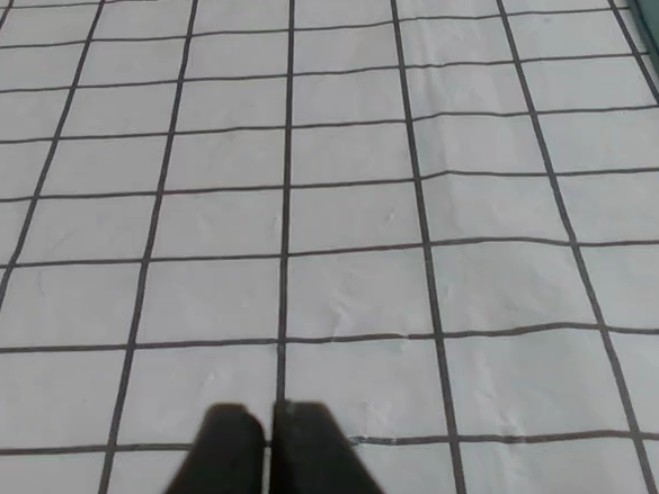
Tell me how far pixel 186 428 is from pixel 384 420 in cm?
5.6

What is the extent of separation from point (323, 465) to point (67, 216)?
0.934 ft

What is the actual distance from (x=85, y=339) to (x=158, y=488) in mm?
64

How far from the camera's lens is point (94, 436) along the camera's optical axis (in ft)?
0.950

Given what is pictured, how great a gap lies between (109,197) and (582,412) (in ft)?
0.602

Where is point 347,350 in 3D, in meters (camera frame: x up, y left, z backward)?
(-0.031, -0.005, -0.311)

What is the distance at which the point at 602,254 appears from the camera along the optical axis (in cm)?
33.7

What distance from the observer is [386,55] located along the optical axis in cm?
43.8

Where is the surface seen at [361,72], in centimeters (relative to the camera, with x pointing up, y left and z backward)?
(7.4, -1.3, -43.0)

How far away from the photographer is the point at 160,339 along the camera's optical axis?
1.039ft

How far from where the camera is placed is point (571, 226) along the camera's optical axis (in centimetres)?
34.8

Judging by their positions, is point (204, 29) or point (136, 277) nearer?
point (136, 277)

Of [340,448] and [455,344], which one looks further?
[455,344]

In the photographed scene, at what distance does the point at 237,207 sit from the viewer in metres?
0.364

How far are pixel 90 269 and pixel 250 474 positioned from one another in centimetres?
25.7

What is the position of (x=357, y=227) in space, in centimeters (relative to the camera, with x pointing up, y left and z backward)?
(0.7, -1.0, -35.4)

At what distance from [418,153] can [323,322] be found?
0.093 meters

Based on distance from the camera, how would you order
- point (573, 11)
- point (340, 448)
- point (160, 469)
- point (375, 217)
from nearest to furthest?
point (340, 448) → point (160, 469) → point (375, 217) → point (573, 11)

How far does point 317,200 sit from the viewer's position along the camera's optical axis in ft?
1.200

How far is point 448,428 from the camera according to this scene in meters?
0.288

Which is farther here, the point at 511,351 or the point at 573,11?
the point at 573,11

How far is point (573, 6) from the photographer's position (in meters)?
0.461

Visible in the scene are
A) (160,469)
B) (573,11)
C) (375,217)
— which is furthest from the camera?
(573,11)
